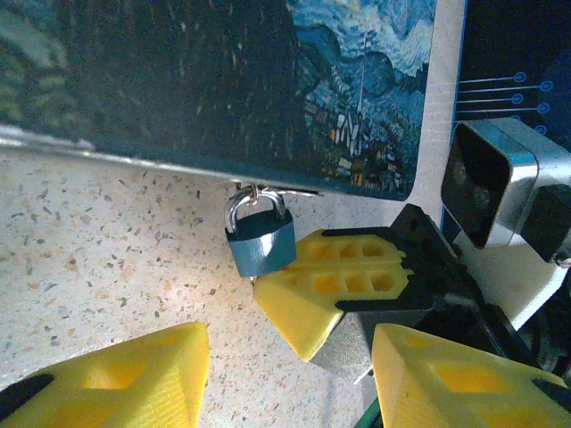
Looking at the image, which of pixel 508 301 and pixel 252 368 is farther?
pixel 252 368

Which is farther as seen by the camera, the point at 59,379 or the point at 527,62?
the point at 527,62

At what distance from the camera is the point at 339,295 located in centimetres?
14.0

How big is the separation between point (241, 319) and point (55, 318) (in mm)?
95

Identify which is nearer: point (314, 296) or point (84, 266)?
point (84, 266)

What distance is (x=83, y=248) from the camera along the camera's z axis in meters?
0.115

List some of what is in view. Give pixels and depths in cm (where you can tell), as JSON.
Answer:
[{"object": "box", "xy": [179, 80]}, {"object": "padlock", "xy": [260, 241], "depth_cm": 12.2}]

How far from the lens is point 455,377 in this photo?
0.231 ft

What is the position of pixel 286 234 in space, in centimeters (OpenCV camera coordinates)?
(0.1, 0.8, 12.8)

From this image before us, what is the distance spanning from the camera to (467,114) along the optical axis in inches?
25.30

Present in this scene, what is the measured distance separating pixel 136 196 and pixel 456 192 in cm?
13.2

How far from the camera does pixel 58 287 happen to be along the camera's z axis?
11.0 cm

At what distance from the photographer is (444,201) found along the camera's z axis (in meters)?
0.160

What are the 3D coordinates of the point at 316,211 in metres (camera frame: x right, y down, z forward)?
(0.021, -0.001, 0.241)

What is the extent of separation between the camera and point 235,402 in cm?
19.1

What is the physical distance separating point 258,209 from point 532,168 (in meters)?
0.121

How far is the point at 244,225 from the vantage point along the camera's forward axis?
125 millimetres
